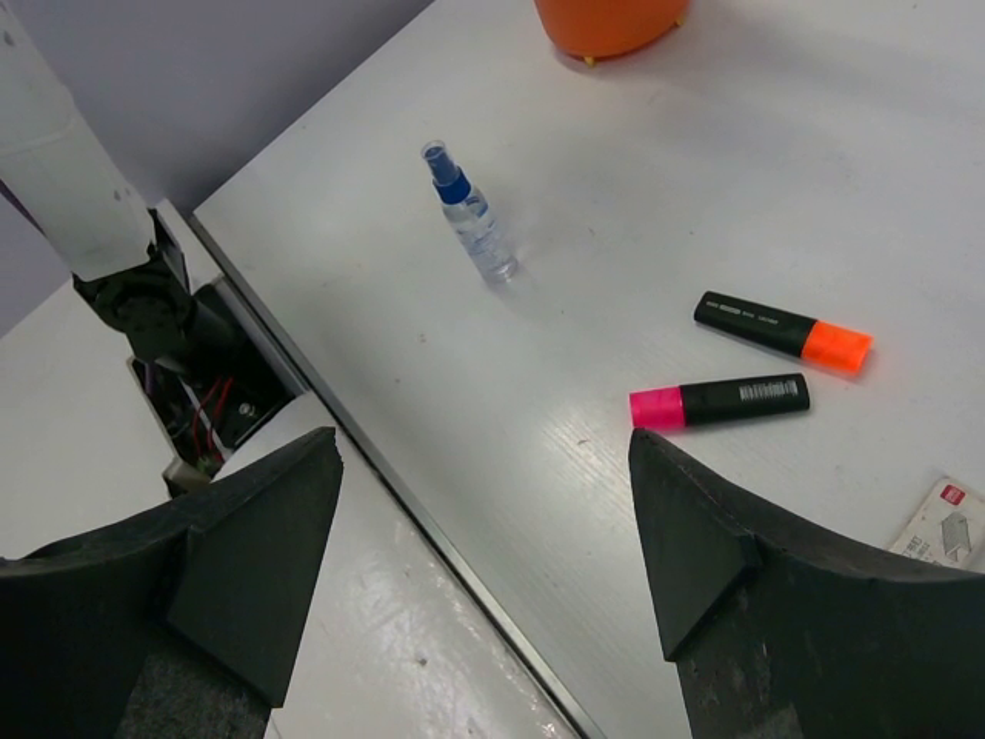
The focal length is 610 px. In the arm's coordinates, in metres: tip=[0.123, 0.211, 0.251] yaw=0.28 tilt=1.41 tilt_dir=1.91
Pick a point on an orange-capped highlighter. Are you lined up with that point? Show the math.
Orange-capped highlighter: at (836, 347)
Going straight down, the gripper lands at: (646, 597)
Error right in the picture ≈ 0.129 m
Error up in the picture ≈ 0.131 m
Picture right, in the arm's axes = (cos(yaw), sin(yaw)) = (cos(0.28), sin(0.28)) = (0.961, 0.276)
Picture up, in the arm's axes = (-sin(yaw), cos(yaw)) = (-0.276, 0.961)
Move = error right * picture right + error up * picture up = 0.129 * (0.961, 0.276) + 0.131 * (-0.276, 0.961) = (0.088, 0.161) m
New position = tip + move = (0.123, 0.211) + (0.088, 0.161) = (0.211, 0.372) m
Distance to move = sqrt(0.088^2 + 0.161^2) = 0.183 m
Lined up (within 0.02 m)? 0.183 >= 0.02, so no
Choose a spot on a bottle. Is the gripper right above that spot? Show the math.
Bottle: at (464, 200)
Going straight down, the gripper lands at: (646, 597)
Error right in the picture ≈ -0.082 m
Error up in the picture ≈ 0.249 m
Picture right, in the arm's axes = (cos(yaw), sin(yaw)) = (cos(0.28), sin(0.28)) = (0.961, 0.276)
Picture up, in the arm's axes = (-sin(yaw), cos(yaw)) = (-0.276, 0.961)
Move = error right * picture right + error up * picture up = -0.082 * (0.961, 0.276) + 0.249 * (-0.276, 0.961) = (-0.148, 0.217) m
New position = tip + move = (0.123, 0.211) + (-0.148, 0.217) = (-0.025, 0.428) m
Distance to move = sqrt((-0.148)^2 + 0.217^2) = 0.263 m
Lined up (within 0.02 m)? 0.263 >= 0.02, so no
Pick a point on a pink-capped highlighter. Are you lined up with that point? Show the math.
Pink-capped highlighter: at (665, 408)
Going straight down, the gripper lands at: (646, 597)
Error right in the picture ≈ 0.027 m
Error up in the picture ≈ 0.107 m
Picture right, in the arm's axes = (cos(yaw), sin(yaw)) = (cos(0.28), sin(0.28)) = (0.961, 0.276)
Picture up, in the arm's axes = (-sin(yaw), cos(yaw)) = (-0.276, 0.961)
Move = error right * picture right + error up * picture up = 0.027 * (0.961, 0.276) + 0.107 * (-0.276, 0.961) = (-0.004, 0.110) m
New position = tip + move = (0.123, 0.211) + (-0.004, 0.110) = (0.119, 0.321) m
Distance to move = sqrt((-0.004)^2 + 0.110^2) = 0.110 m
Lined up (within 0.02 m)? 0.110 >= 0.02, so no
